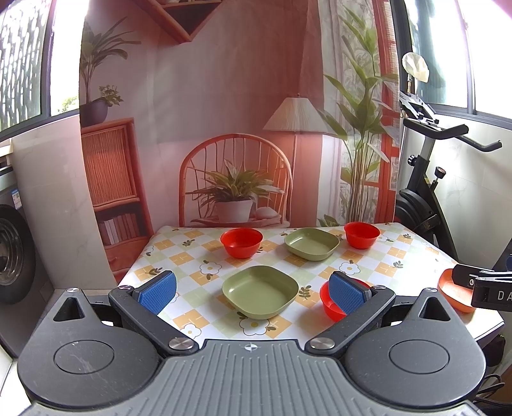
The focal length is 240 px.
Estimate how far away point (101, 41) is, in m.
0.516
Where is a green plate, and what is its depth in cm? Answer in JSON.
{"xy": [313, 244], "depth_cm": 69.6}
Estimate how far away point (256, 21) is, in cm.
60.1
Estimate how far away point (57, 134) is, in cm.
85.2
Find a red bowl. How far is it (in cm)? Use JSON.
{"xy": [363, 230], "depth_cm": 70.6}
